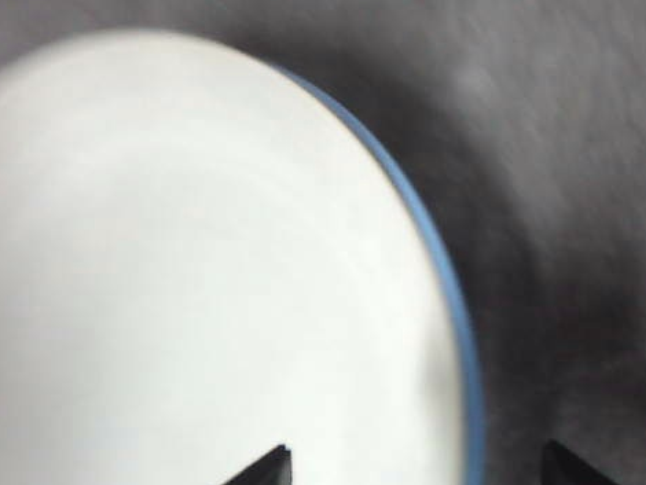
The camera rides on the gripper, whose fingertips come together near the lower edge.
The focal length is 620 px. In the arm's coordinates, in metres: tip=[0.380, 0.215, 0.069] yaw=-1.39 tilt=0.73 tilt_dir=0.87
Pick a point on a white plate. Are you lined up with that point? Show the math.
White plate: pixel (212, 279)
Going straight down, the gripper lands at: (447, 461)
Error right in the image ≈ -0.081 m
Error up in the image ≈ 0.049 m
Image right, in the arm's axes = (cos(yaw), sin(yaw)) = (cos(-1.39), sin(-1.39)) = (0.180, -0.984)
Image up, in the arm's axes = (-sin(yaw), cos(yaw)) = (0.984, 0.180)
Move = error right × image right + error up × image up = -0.081 × (0.180, -0.984) + 0.049 × (0.984, 0.180) = (0.034, 0.089) m
Goal = tip + move = (0.380, 0.215) + (0.034, 0.089) = (0.414, 0.304) m
Distance to move = √(0.034² + 0.089²) = 0.095 m
Lined up (within 0.02 m)? 0.095 ≥ 0.02, so no
